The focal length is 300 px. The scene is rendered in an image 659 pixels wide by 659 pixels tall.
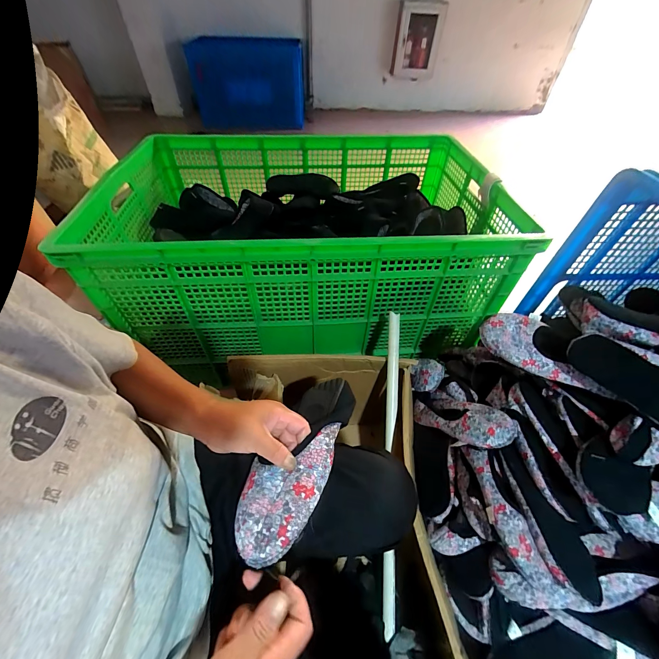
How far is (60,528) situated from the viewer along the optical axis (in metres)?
0.21

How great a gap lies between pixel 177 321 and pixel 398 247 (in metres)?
0.55

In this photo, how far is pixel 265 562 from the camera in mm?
295

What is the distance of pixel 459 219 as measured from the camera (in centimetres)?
94.1

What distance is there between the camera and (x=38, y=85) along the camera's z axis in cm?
107.7

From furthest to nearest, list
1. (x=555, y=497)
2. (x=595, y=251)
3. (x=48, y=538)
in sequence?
(x=595, y=251), (x=555, y=497), (x=48, y=538)

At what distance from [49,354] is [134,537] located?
179 mm

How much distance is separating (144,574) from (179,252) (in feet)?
1.64

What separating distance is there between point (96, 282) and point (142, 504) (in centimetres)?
52.9

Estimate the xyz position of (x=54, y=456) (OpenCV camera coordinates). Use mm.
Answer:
(-207, 96, 226)

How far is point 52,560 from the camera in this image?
0.685 ft

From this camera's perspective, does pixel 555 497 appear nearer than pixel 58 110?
Yes

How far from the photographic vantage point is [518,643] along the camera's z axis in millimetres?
502

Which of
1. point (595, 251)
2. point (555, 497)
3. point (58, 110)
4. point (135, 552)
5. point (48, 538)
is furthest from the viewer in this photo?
point (58, 110)

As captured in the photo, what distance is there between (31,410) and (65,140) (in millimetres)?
1461

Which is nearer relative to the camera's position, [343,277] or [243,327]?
[343,277]

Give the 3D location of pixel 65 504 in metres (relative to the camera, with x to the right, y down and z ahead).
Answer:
(-0.195, 0.129, 0.222)

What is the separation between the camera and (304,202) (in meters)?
1.01

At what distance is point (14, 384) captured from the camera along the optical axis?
0.20m

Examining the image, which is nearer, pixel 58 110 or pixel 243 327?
pixel 243 327

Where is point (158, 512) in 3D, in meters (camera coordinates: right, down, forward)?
(-0.179, 0.191, 0.315)

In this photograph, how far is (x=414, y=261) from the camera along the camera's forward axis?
65.5 cm

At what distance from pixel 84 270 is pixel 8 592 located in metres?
0.58
